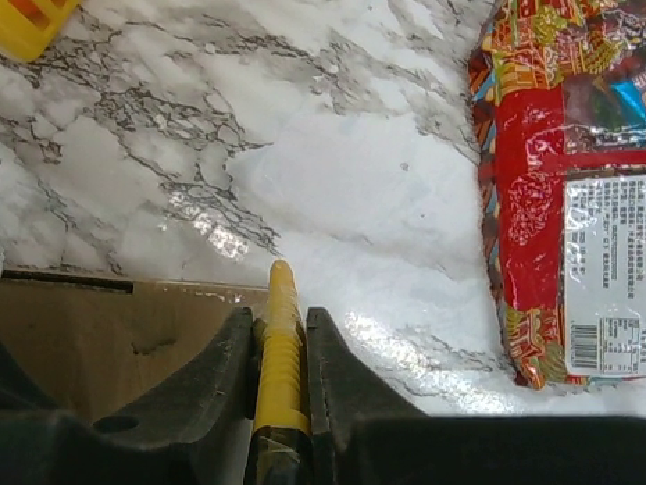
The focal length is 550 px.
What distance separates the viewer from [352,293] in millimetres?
285

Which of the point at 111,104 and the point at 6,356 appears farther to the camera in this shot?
the point at 111,104

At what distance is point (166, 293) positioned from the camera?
21.6 centimetres

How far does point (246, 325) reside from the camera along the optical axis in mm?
129

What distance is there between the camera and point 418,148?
0.295 m

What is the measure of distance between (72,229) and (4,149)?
5.6 cm

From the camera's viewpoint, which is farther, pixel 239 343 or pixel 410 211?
pixel 410 211

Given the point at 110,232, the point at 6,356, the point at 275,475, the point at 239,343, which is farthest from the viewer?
the point at 110,232

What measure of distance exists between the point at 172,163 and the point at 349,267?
0.107m

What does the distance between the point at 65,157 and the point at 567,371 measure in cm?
28.1

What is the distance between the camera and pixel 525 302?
0.276m

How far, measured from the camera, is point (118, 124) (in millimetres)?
282

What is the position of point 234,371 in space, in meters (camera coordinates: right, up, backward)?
(-0.016, -0.024, -0.099)

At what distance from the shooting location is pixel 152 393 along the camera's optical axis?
90mm

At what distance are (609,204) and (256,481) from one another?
0.241 metres

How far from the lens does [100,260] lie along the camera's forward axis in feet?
0.902

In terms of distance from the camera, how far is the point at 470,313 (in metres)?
0.289

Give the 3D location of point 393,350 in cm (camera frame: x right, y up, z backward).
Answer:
(3.6, -5.6, -28.4)

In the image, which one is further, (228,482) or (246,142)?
(246,142)

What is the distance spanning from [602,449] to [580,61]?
28.4cm

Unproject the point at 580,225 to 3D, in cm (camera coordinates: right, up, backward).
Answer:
(12.5, 0.8, -27.0)

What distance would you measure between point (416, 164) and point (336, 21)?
89 mm

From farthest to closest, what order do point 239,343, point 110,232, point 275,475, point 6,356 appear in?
point 110,232, point 6,356, point 239,343, point 275,475
